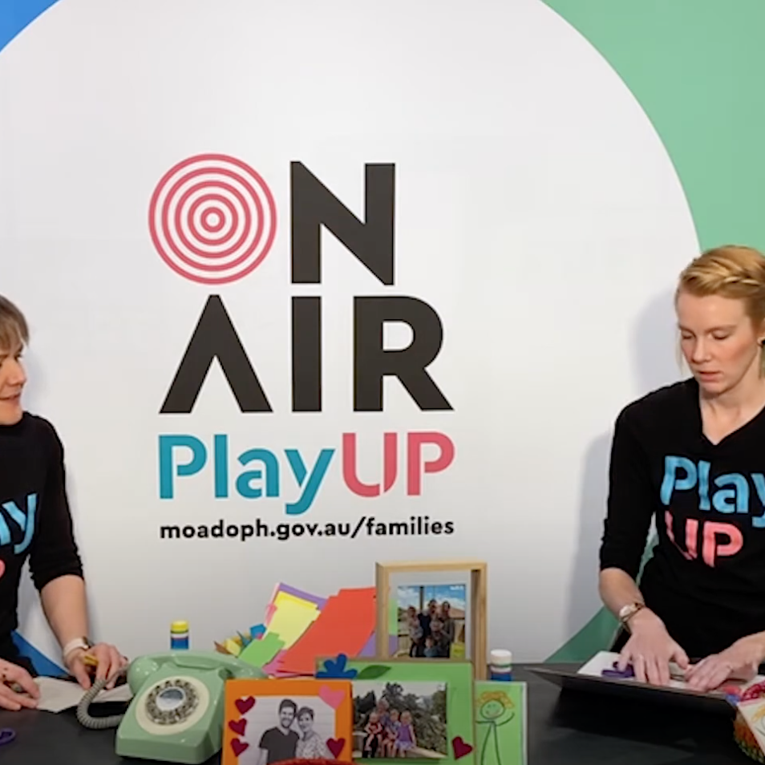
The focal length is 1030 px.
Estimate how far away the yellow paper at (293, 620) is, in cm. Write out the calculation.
Edge pixels: (317, 605), (283, 644)
True span: about 10.0 cm
Span in pixels = sqrt((317 - 283)^2 + (644 - 605)^2) = 52 px
Depth = focal length * true span / span in pixels = 1030 * 10.0 / 52 = 198.1 cm
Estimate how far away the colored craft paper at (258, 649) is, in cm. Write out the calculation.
Edge pixels: (247, 663), (279, 635)
True span: about 7.7 cm
Span in pixels = sqrt((279 - 247)^2 + (663 - 635)^2) = 43 px
Depth = focal length * true span / span in pixels = 1030 * 7.7 / 43 = 184.4 cm
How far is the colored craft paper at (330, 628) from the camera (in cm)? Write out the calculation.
Edge pixels: (375, 586), (301, 675)
True span: about 21.7 cm
Span in pixels = sqrt((375 - 301)^2 + (675 - 586)^2) = 116 px
Depth = focal length * true span / span in pixels = 1030 * 21.7 / 116 = 192.7 cm
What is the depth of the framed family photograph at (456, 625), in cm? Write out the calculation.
Edge pixels: (477, 560), (477, 679)
True span: about 19.3 cm
Span in pixels = 679 - 560 = 119 px
Depth = focal length * true span / span in pixels = 1030 * 19.3 / 119 = 167.1 cm
